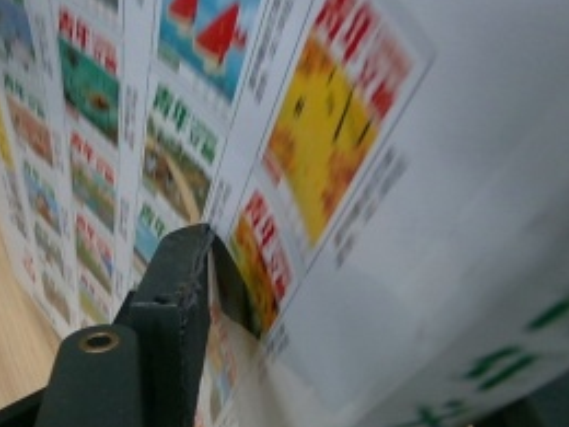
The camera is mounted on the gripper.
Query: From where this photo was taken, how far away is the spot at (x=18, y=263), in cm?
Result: 26.5 cm
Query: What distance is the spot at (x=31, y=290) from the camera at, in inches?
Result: 10.5 in
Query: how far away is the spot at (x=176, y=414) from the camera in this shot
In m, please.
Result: 0.067 m
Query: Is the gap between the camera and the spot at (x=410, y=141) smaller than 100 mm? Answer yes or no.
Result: Yes
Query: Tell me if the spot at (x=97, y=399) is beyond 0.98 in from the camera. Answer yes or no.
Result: Yes
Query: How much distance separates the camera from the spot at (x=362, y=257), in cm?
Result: 7.3 cm
